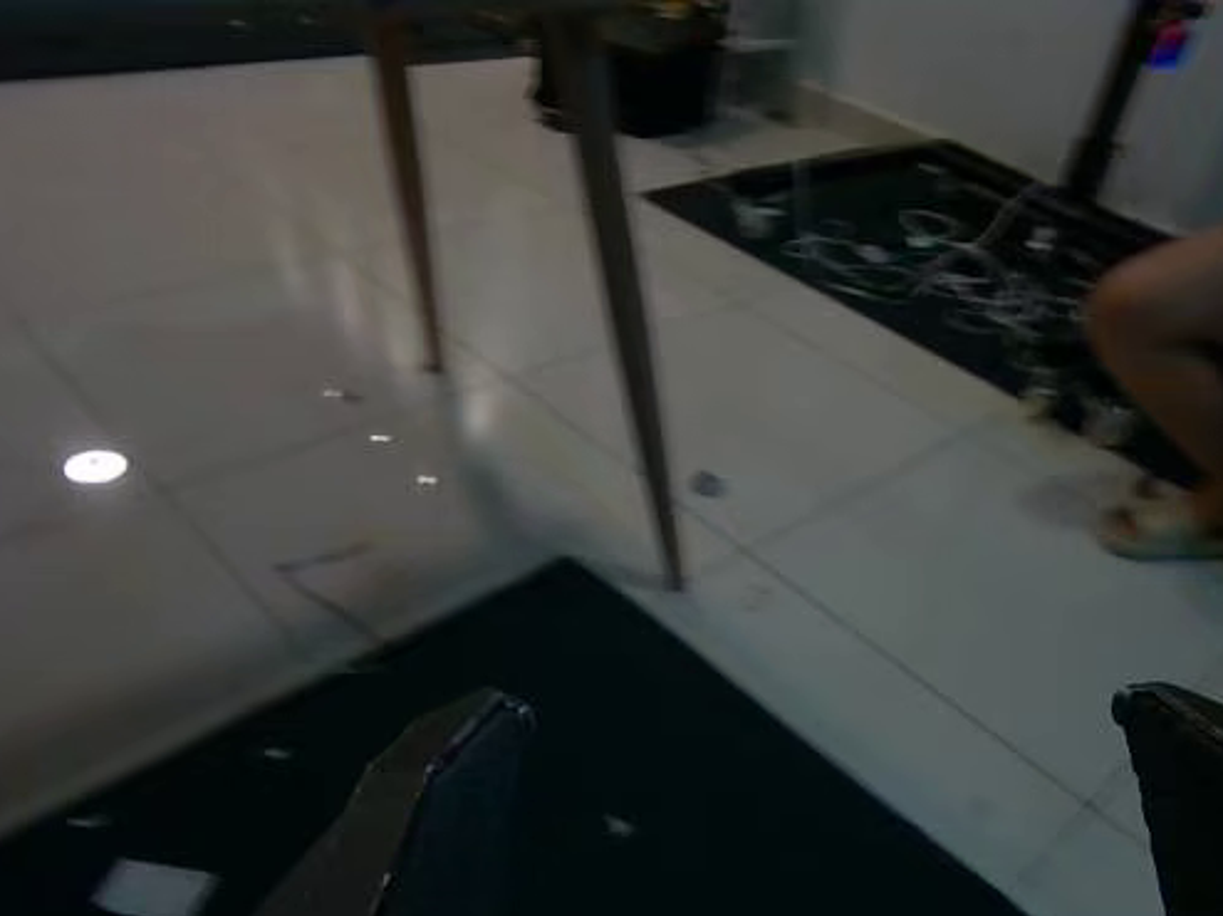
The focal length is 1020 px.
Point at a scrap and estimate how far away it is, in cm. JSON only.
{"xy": [154, 894], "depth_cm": 87.6}
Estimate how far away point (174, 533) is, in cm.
120.8
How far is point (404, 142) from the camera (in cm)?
129.2
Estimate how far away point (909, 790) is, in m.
1.08
